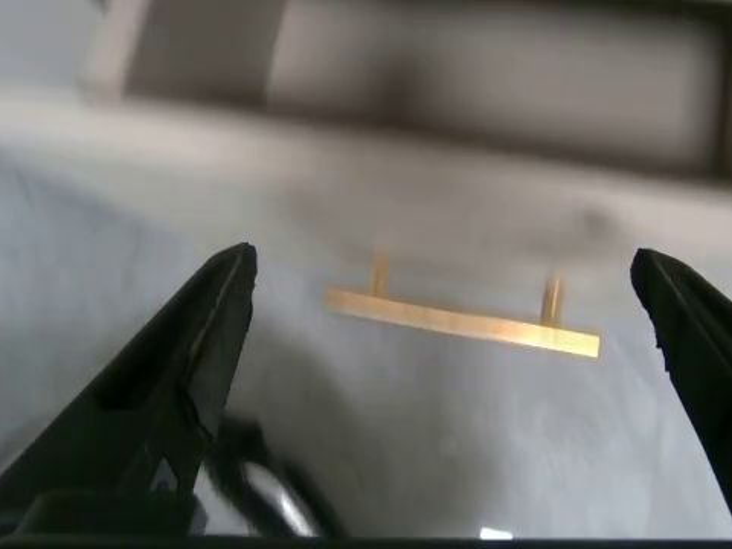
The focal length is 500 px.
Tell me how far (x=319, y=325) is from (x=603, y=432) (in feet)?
1.360

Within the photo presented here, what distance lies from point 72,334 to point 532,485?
694 mm

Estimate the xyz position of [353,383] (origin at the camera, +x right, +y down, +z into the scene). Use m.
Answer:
(-0.016, 0.151, 0.695)

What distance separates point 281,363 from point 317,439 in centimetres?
11.7

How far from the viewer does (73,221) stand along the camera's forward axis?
31.76 inches

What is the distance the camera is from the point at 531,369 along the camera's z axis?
665mm

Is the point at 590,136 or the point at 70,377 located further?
the point at 70,377

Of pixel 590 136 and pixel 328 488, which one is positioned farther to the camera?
pixel 328 488

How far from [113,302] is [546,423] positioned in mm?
648

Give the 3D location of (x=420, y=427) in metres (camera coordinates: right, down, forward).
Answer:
(0.075, 0.209, 0.676)

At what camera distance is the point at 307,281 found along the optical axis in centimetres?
72.3

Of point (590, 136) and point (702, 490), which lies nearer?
point (590, 136)

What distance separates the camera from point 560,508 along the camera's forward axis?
63.1 cm

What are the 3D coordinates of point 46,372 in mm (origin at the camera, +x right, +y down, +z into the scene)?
(-467, 145, 773)

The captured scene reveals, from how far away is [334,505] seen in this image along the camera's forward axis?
68.8cm

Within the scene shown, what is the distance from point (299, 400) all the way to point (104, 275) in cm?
35.5

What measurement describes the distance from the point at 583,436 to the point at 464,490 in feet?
0.575

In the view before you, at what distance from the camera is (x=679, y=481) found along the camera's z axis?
2.033ft

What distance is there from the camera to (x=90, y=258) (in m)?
0.792

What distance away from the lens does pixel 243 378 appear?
0.721 metres

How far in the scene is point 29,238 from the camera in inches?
32.06
